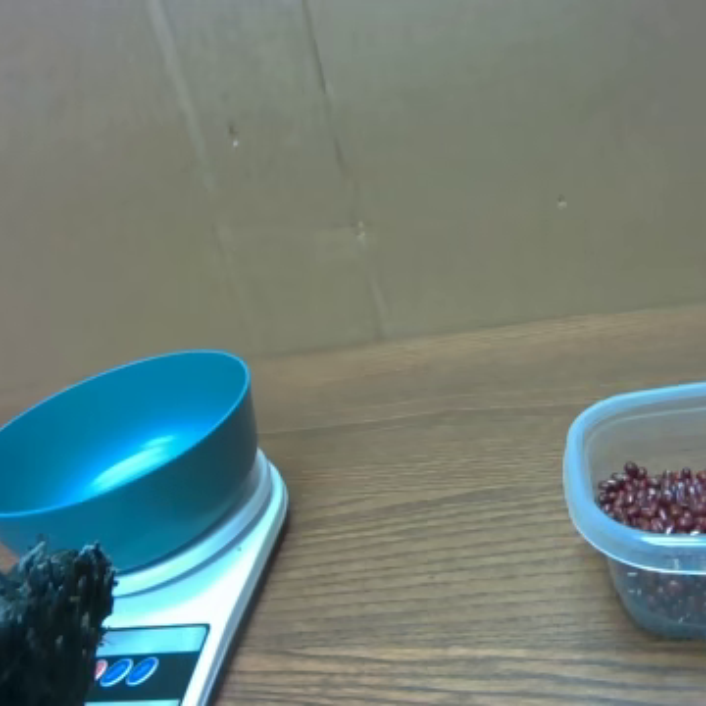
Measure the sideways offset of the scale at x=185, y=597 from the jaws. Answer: 129 millimeters left
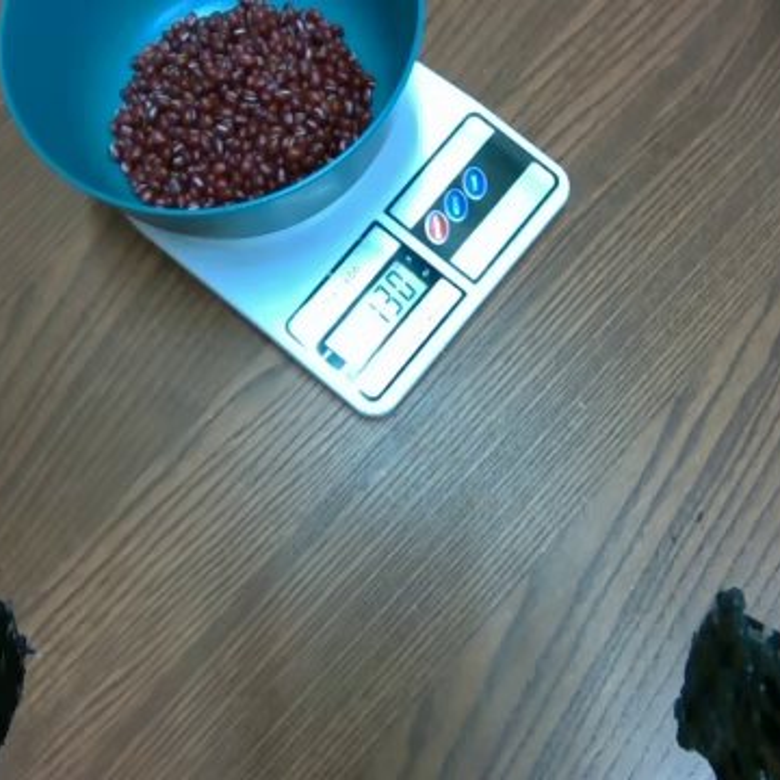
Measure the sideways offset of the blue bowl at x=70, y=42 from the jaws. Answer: 127 millimeters left
